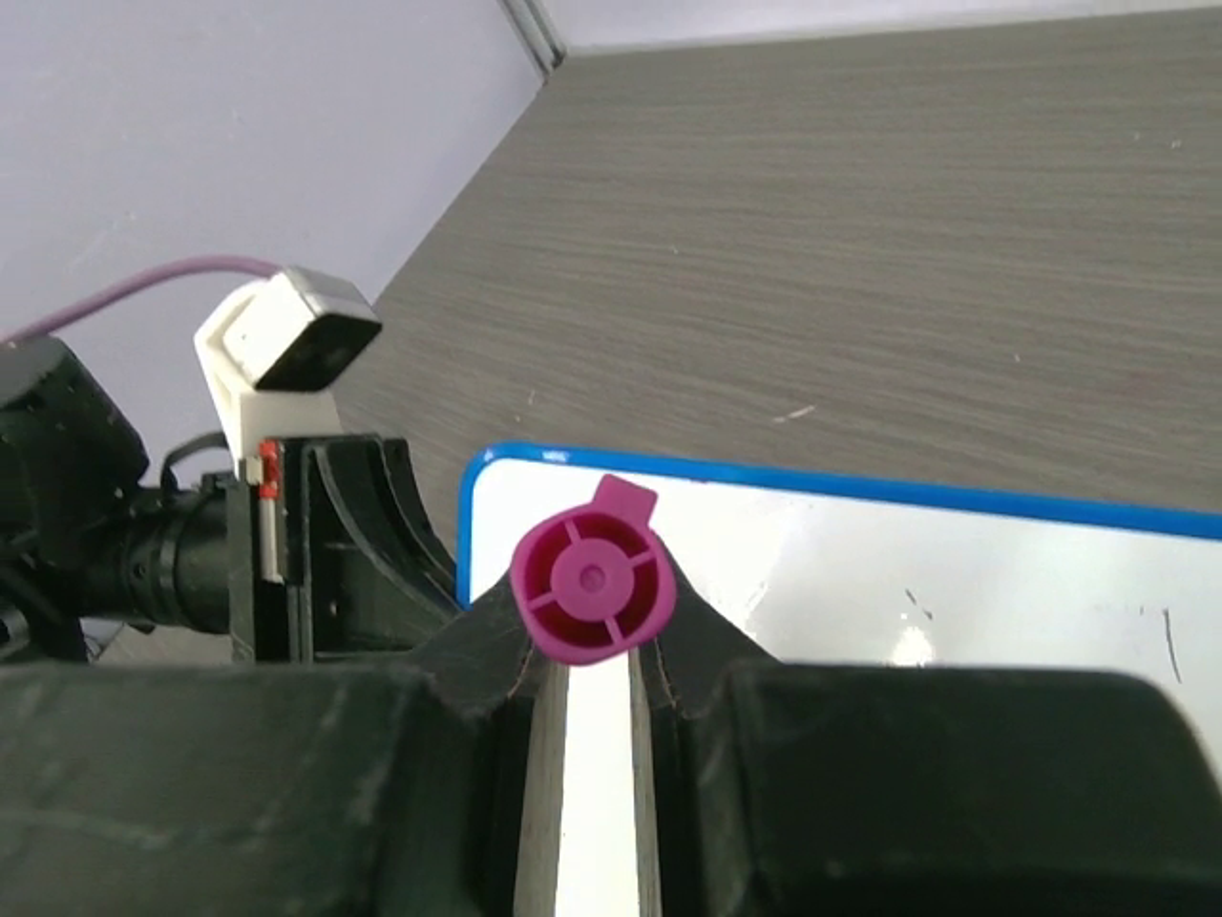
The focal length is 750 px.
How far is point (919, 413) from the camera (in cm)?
37.6
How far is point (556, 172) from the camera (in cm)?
64.1
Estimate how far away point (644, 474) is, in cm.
24.2
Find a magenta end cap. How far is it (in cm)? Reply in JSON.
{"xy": [592, 577], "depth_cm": 8.3}
